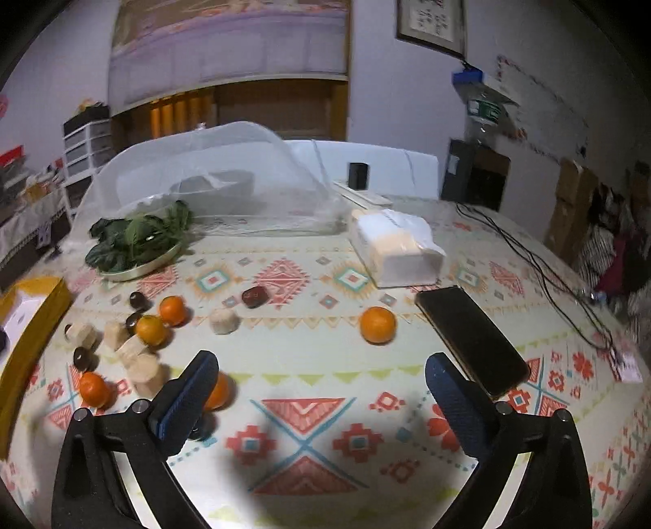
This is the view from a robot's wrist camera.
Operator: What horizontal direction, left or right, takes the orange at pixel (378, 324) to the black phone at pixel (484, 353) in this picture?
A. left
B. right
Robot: B.
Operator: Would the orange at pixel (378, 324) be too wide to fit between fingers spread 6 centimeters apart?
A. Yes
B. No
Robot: B.
